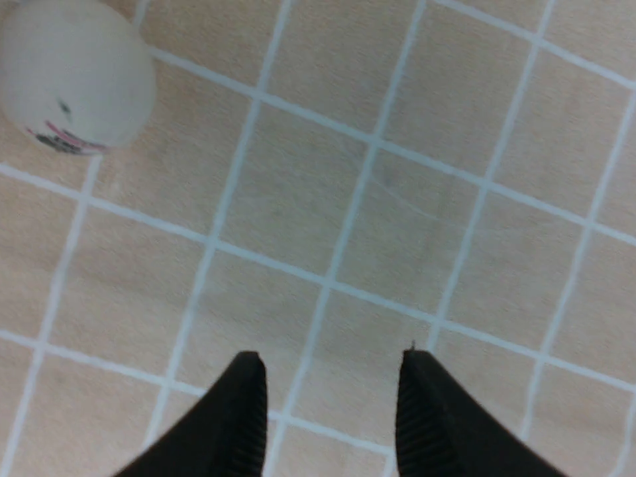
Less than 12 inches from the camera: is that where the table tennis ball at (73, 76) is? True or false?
True.
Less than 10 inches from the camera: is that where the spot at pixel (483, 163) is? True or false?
True.
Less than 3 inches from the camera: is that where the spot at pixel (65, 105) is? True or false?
False.
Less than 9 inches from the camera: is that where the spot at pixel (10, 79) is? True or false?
True.
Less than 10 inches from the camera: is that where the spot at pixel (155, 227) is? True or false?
True.
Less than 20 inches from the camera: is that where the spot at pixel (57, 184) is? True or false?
True.
